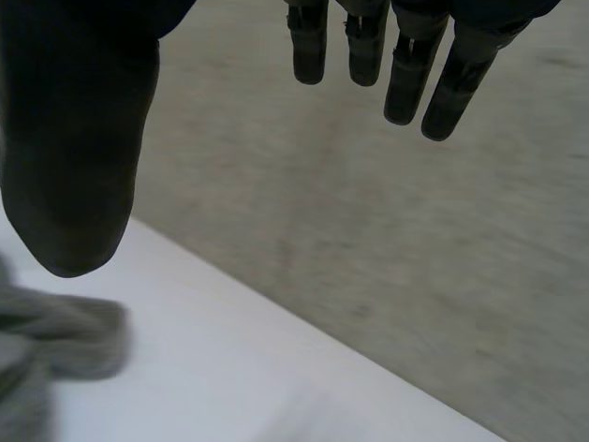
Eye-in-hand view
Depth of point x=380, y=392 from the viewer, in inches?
About 23.2 inches
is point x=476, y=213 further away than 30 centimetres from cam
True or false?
True
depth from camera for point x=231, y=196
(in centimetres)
About 77.7 centimetres
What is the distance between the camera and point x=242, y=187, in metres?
About 0.767 metres
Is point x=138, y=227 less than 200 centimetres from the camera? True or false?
True
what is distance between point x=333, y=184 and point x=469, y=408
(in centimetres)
About 44.7 centimetres
